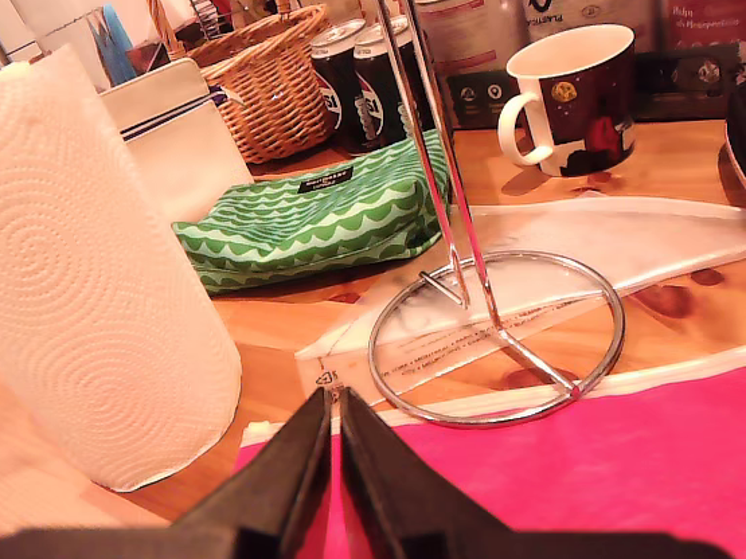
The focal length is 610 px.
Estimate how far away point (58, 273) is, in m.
0.28
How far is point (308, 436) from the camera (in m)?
0.10
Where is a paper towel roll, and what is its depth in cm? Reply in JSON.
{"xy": [24, 221], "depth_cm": 26.1}
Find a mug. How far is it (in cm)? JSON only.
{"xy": [574, 74], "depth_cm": 38.9}
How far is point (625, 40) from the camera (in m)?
0.40
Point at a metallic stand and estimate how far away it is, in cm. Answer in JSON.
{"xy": [571, 390], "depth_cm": 28.1}
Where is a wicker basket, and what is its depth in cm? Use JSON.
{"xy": [260, 61], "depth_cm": 59.5}
